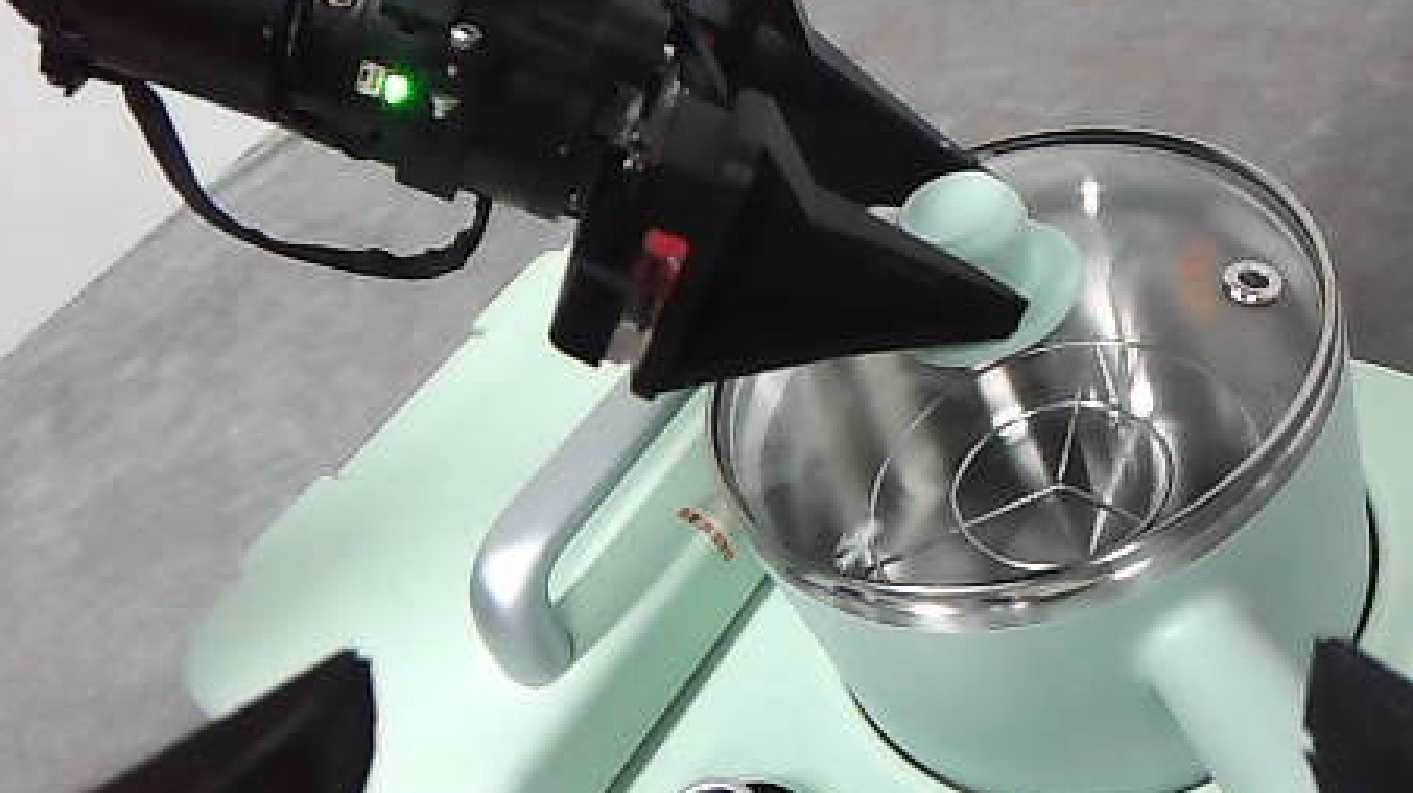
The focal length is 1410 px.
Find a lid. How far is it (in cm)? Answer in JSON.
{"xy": [935, 496], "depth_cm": 36.5}
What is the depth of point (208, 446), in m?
0.697
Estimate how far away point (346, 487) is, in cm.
48.4
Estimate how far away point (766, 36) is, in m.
0.317
